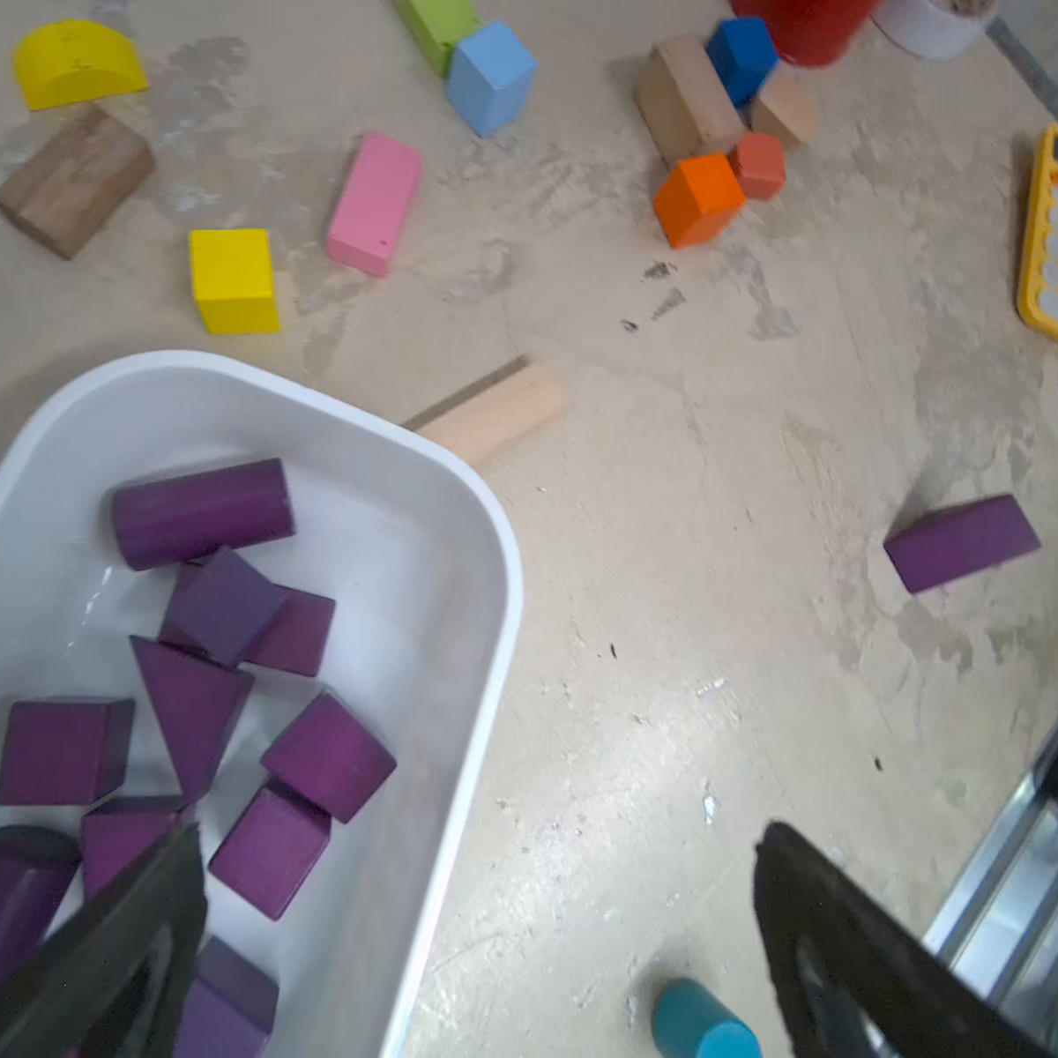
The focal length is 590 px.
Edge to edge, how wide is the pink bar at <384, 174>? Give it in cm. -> 2.9 centimetres
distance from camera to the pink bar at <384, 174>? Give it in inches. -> 10.8 inches
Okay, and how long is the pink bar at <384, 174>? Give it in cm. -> 6.1 centimetres
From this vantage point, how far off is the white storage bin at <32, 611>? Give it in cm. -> 19.4 centimetres
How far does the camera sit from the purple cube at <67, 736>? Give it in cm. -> 19.1 centimetres
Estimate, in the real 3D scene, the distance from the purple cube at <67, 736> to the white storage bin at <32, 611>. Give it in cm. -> 4.0 centimetres
